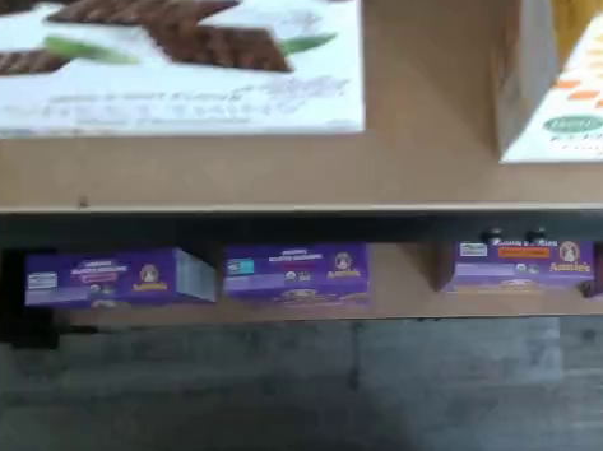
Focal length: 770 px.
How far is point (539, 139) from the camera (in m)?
0.27
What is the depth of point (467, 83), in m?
0.31
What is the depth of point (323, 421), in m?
0.97
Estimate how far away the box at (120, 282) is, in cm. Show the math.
Physical span ≈ 5.0 cm
Opposite edges: (119, 252), (121, 305)
Apparent span = √((121 - 119)² + (305 - 252)²) = 53 px
Distance from the camera = focal length × physical span / apparent span = 770 × 5.0 / 53 = 72.6 cm
